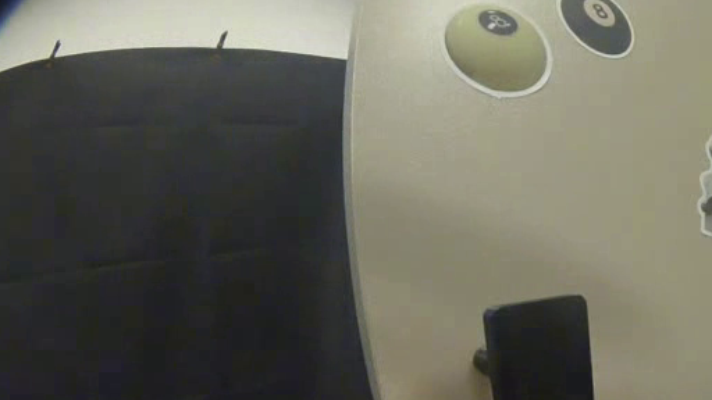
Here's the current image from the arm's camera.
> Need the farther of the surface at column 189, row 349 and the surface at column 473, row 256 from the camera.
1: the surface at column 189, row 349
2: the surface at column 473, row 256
1
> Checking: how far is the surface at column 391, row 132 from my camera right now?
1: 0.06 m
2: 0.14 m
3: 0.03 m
2
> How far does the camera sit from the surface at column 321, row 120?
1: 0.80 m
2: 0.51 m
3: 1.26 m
1
